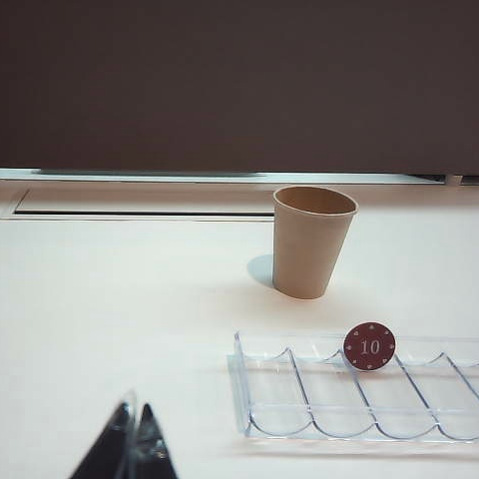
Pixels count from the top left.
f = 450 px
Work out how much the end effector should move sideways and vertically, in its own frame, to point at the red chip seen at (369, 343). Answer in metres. Right 0.152 m and down 0.154 m.
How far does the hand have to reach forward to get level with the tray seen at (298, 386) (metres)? 0.171 m.
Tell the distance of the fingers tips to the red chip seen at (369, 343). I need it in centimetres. 29.4 cm.
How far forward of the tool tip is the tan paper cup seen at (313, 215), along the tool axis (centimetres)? 29.1 cm.
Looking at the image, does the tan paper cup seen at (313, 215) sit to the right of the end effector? Yes.
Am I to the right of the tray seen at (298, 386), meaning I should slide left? No.
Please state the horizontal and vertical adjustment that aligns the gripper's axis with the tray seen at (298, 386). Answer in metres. Right 0.095 m and down 0.171 m.
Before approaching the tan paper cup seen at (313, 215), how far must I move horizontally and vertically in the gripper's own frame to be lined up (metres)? Right 0.125 m and down 0.092 m.
